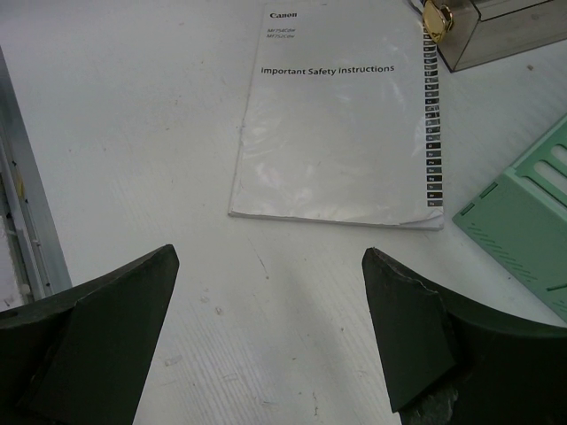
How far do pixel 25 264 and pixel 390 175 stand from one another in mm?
343

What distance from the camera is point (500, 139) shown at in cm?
31.7

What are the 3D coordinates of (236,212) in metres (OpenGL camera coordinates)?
(-0.041, 0.005, -0.309)

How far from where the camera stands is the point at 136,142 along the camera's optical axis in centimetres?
34.9

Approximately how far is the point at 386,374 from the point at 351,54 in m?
0.323

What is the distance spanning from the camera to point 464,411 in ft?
0.235

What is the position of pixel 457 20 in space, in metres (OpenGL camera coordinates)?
(0.158, 0.179, -0.312)

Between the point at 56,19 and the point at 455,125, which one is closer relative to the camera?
the point at 455,125

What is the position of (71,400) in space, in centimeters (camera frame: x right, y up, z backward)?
(-4.8, -4.2, -7.8)

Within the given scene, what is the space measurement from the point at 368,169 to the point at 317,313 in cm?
13.2

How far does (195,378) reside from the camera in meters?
0.268

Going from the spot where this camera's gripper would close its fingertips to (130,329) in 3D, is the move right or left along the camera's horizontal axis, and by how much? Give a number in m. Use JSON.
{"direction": "left", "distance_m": 0.041}

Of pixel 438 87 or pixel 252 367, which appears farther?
pixel 438 87

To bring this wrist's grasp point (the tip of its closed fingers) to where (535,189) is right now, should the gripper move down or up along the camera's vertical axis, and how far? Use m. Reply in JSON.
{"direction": "up", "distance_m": 0.033}

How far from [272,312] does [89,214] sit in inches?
7.76

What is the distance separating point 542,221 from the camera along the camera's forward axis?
0.701 feet

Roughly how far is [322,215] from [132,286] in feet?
0.681

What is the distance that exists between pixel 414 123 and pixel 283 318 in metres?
0.206

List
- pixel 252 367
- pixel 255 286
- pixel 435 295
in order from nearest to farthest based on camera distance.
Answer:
1. pixel 435 295
2. pixel 252 367
3. pixel 255 286

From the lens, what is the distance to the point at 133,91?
37.1 cm

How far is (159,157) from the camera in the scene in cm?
34.0

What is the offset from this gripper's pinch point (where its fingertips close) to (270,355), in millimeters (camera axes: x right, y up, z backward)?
(-4, -91, -120)

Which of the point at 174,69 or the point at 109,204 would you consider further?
the point at 174,69

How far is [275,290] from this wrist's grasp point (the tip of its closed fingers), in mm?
143

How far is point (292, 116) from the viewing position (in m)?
0.337

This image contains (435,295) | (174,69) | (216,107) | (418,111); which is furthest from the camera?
(174,69)

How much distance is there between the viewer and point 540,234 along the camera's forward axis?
221 millimetres
